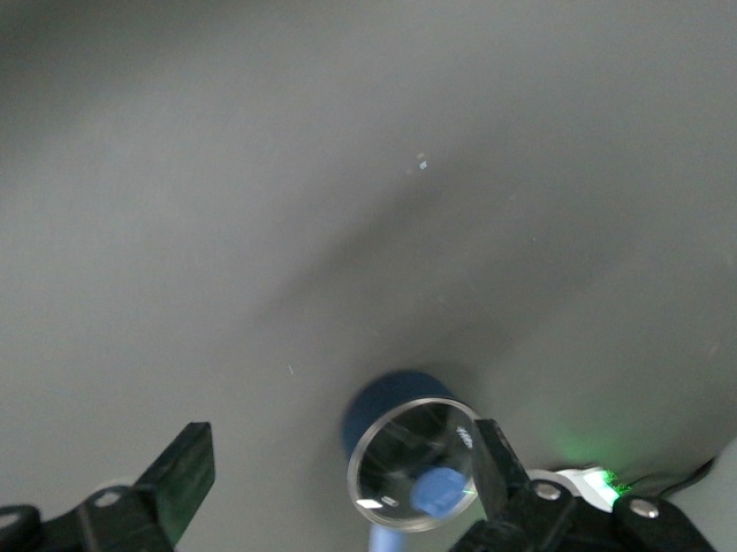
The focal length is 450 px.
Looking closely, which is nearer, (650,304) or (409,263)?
(409,263)

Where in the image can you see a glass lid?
(402,454)

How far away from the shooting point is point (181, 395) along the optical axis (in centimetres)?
49.7

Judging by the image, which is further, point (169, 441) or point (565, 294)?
point (565, 294)

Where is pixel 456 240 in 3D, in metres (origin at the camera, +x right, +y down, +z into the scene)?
(0.103, -0.049, 0.547)

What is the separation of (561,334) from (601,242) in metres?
0.14

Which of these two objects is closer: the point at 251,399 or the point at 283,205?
the point at 283,205

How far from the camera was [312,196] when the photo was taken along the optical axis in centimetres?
48.6

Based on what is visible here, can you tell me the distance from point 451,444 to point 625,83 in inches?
19.65

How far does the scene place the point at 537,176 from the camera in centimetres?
55.7

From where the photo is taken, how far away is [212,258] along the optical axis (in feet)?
1.55

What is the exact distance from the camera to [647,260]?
0.64 m

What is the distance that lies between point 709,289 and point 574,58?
1.399 feet

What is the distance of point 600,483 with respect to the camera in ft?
2.25

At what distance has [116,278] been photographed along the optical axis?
1.480 ft

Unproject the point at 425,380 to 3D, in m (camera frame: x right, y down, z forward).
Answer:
(0.066, 0.123, 0.552)

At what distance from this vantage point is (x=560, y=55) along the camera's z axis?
1.730ft

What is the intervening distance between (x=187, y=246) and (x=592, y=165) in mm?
504
